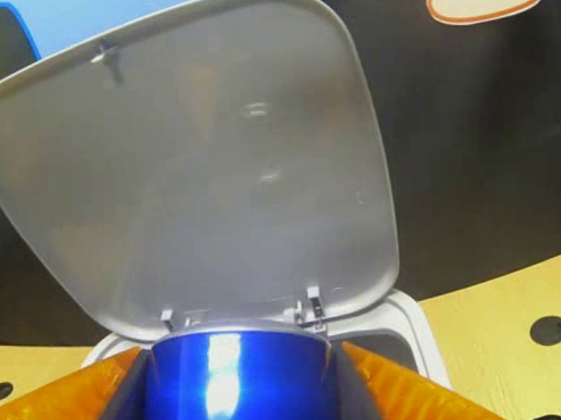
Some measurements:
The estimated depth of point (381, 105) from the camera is 450 millimetres.
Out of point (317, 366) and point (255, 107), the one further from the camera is point (255, 107).
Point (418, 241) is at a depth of 539 millimetres.
